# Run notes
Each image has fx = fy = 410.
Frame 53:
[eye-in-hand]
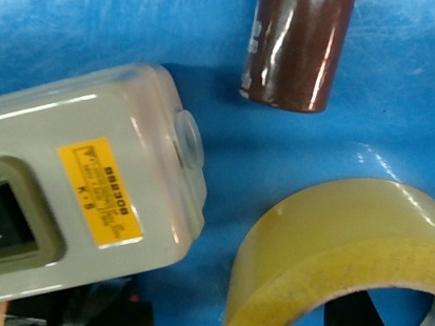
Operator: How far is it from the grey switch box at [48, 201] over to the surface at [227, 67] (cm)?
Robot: 7.4
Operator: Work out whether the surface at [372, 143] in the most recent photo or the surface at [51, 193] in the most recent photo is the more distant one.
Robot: surface at [372, 143] in the most recent photo
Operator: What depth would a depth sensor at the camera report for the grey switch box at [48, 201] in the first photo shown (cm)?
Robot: 11.5
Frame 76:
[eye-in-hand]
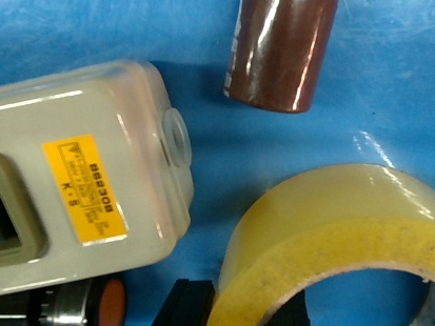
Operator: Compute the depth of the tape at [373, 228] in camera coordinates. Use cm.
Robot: 11.1
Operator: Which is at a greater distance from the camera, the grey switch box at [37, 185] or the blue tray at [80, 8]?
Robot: blue tray
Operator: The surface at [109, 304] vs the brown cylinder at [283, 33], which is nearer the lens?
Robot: brown cylinder at [283, 33]
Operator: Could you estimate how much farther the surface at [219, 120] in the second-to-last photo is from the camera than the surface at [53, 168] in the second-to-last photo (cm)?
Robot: 4.3
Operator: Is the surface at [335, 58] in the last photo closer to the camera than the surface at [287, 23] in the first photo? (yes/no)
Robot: No
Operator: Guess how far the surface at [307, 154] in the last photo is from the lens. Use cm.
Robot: 15.5
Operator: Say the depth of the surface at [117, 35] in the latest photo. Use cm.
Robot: 14.8
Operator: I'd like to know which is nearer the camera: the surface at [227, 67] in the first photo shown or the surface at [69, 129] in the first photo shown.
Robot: surface at [69, 129] in the first photo shown
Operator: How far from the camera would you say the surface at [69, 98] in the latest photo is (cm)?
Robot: 10.6
